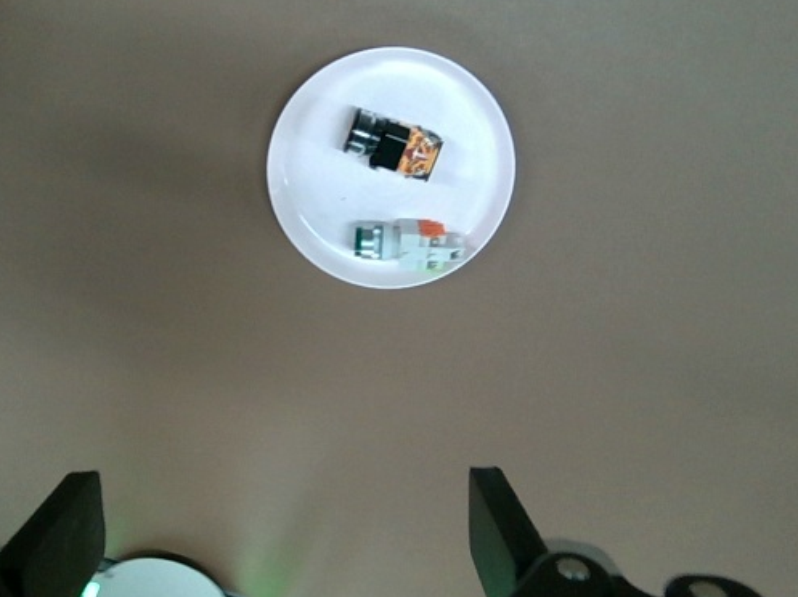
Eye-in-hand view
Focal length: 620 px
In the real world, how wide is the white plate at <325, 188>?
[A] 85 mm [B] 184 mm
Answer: B
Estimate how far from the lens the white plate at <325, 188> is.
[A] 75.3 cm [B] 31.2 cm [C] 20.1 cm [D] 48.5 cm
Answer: D
